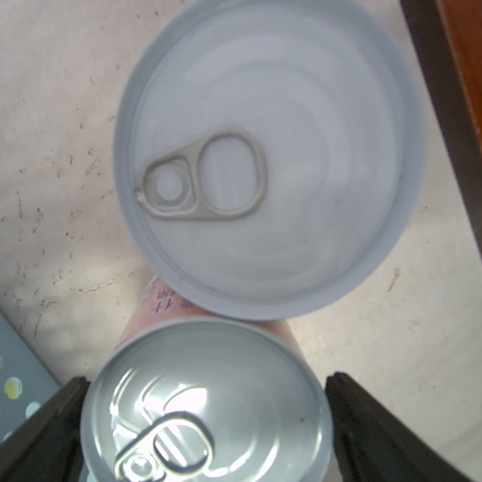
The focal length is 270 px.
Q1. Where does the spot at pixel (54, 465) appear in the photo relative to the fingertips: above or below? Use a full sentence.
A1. In the photo, the spot at pixel (54, 465) is below the fingertips.

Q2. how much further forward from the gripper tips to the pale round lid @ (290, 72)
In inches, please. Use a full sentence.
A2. The fingertips would draw level with the pale round lid @ (290, 72) after a forward move of 0.4 in.

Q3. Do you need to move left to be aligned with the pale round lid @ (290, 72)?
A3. no

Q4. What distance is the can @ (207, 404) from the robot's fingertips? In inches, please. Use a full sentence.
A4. Distance from the claw tips to the can @ (207, 404) is estimated at 0.6 in.

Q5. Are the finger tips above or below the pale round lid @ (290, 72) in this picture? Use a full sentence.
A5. The finger tips appear below the pale round lid @ (290, 72) in the picture.

